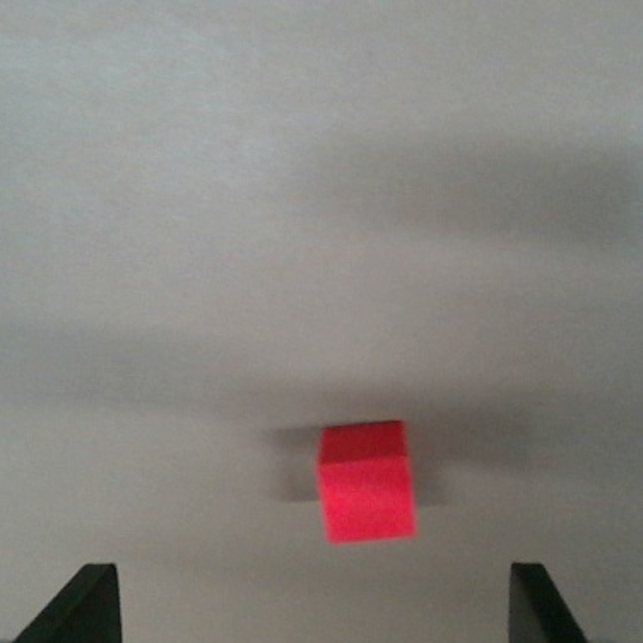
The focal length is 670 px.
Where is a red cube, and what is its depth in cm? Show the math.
Pixel: (366, 483)
Endpoints: (357, 424), (372, 541)
Span in the image = sqrt((372 - 357)**2 + (541 - 424)**2) = 118 px
Actual span ~ 4.7 cm
Distance from the camera = focal length * actual span / span in the image = 670 * 4.7 / 118 = 26.7 cm
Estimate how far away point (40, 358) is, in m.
0.271
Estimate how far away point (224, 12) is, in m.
0.230
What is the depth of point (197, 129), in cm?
24.1
